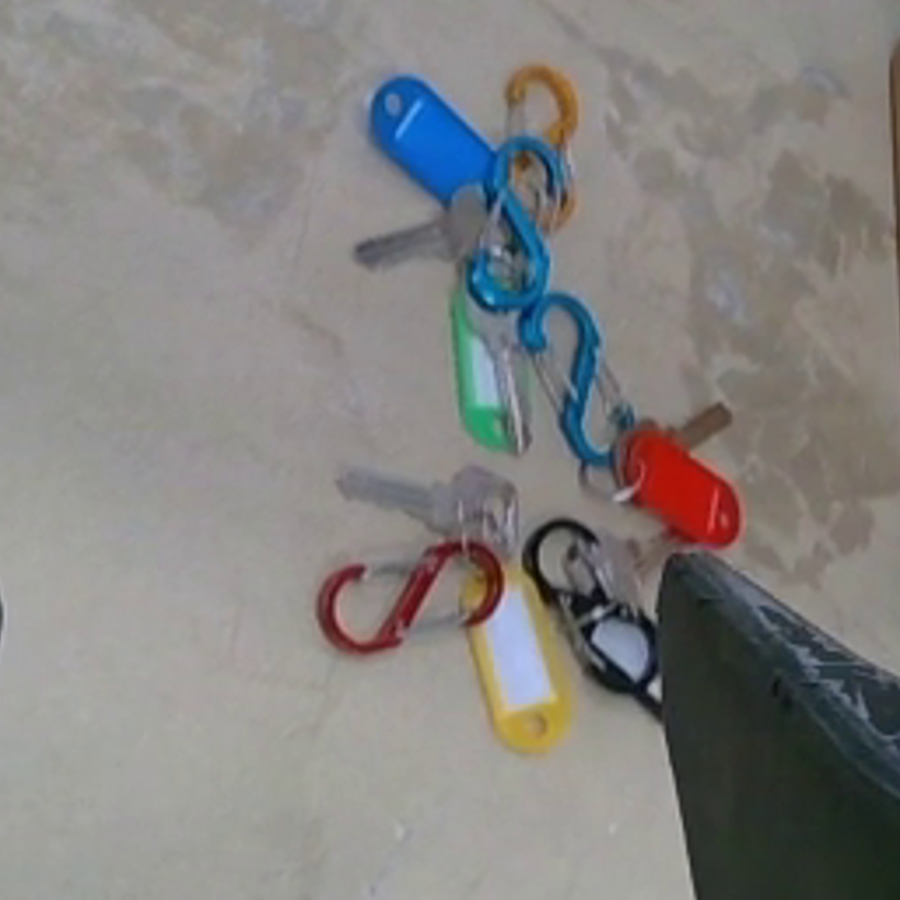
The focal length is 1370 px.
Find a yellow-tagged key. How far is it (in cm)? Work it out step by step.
Position in the image: (516, 660)
Edge pixels: (501, 596), (544, 751)
Apparent span = √((544 − 501)² + (751 − 596)²) = 161 px
True span ≈ 4.1 cm
Depth = focal length × true span / apparent span = 1370 × 4.1 / 161 = 34.9 cm
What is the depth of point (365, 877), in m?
0.324
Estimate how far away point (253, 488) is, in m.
0.334
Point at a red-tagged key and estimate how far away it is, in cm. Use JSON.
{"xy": [667, 478], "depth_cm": 38.9}
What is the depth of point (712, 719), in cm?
12.3
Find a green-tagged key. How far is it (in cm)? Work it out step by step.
Position in the image: (488, 355)
Edge pixels: (488, 311), (494, 448)
Apparent span = √((494 − 488)² + (448 − 311)²) = 137 px
True span ≈ 3.8 cm
Depth = focal length × true span / apparent span = 1370 × 3.8 / 137 = 38.0 cm
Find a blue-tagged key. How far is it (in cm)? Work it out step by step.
Position in the image: (439, 152)
Edge pixels: (377, 91), (476, 185)
Apparent span = √((476 − 377)² + (185 − 91)²) = 137 px
True span ≈ 3.8 cm
Depth = focal length × true span / apparent span = 1370 × 3.8 / 137 = 38.0 cm
